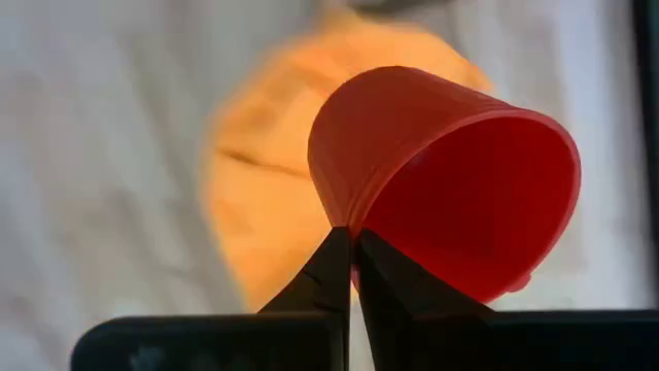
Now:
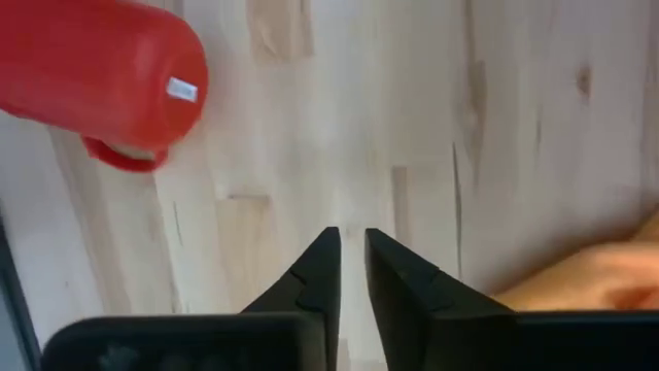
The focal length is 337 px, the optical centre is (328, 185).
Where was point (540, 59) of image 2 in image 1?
out of view
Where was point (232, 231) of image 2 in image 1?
[17, 111]
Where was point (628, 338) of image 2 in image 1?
on the gripper
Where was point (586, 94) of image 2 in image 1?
out of view
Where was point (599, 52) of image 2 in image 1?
out of view
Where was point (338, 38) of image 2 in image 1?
out of view
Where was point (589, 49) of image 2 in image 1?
out of view
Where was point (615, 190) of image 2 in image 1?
[292, 15]
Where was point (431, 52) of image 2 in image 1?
out of view
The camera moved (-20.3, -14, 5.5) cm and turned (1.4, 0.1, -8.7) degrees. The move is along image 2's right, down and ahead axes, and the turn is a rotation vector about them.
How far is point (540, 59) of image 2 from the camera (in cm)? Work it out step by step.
Same point in image 1: out of view, so can't triangulate
Depth by eye: about 21.5 cm
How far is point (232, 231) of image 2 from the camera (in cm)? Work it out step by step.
Same point in image 1: (17, 111)
Lens distortion: small
Without the rotation = (17, 111) rotated by (-1.4, -0.1, 8.7) degrees = (32, 74)
Parallax in x = 32 - 232 = -200 px
Pixels from centre = 32 - 328 = -296 px
Depth = (focal length * move right - pixels from centre * move ahead) / parallax = (337 * (-20.3) - (-296) * 5.5) / (-200) = (-6841.1 - (-1628)) / (-200) = -5213.1 / (-200) = 26.1 cm
